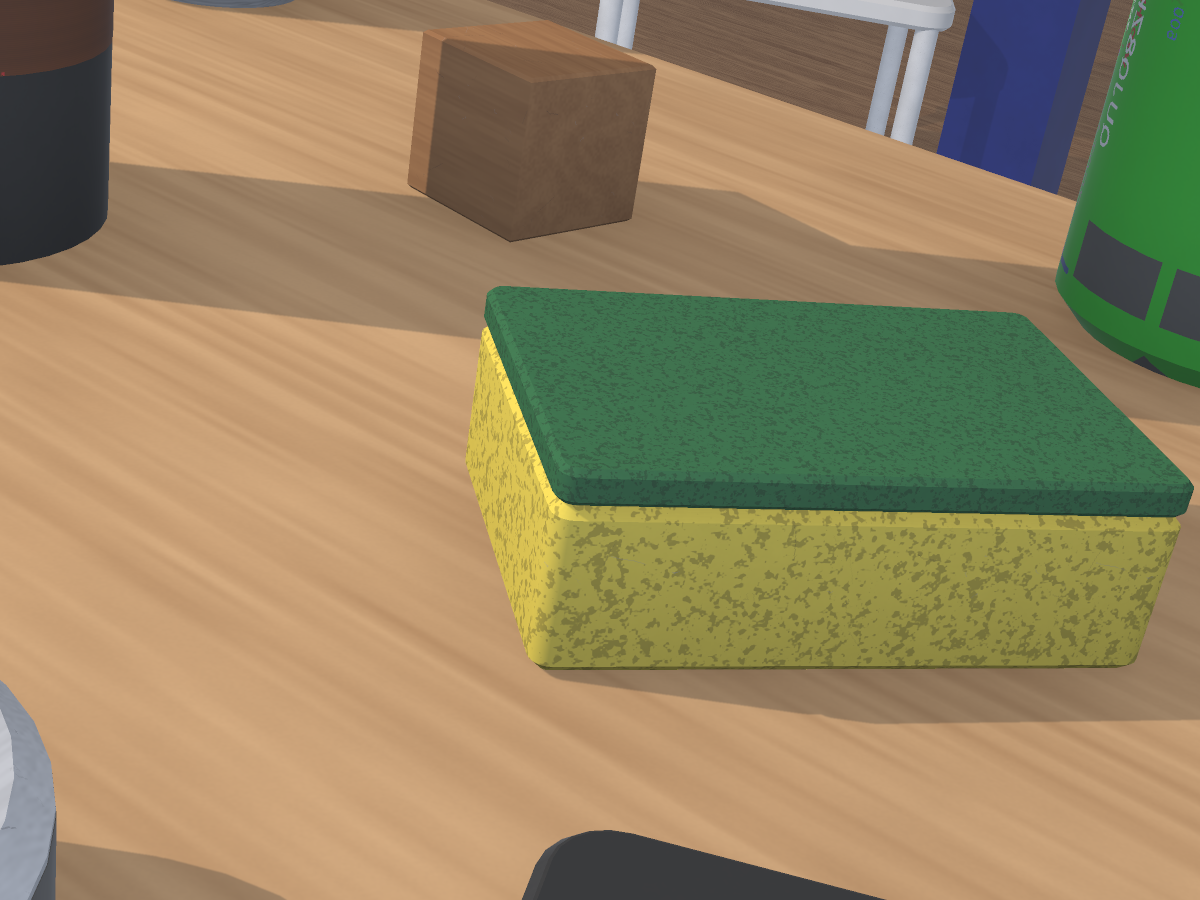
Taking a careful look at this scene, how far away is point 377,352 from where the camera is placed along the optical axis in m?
0.364

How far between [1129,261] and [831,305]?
114 millimetres

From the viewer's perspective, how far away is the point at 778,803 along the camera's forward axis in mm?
253

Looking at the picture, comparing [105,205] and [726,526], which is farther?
[105,205]

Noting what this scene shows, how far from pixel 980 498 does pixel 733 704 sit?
0.158 ft

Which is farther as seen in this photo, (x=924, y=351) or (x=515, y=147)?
(x=515, y=147)

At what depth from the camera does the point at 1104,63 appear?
4067mm

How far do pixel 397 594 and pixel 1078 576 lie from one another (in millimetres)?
107

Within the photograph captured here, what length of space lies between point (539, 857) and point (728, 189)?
28.3cm

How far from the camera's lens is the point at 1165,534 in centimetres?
28.5

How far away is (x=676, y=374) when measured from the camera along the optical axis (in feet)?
0.951

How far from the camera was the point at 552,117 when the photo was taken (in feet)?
1.373

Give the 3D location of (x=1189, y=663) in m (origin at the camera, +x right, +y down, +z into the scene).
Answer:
(0.098, 0.036, 0.303)

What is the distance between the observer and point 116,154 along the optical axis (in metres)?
0.441

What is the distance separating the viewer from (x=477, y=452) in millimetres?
314

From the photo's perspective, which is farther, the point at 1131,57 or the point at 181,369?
the point at 1131,57

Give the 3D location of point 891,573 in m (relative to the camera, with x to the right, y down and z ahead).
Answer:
(0.044, 0.019, 0.276)
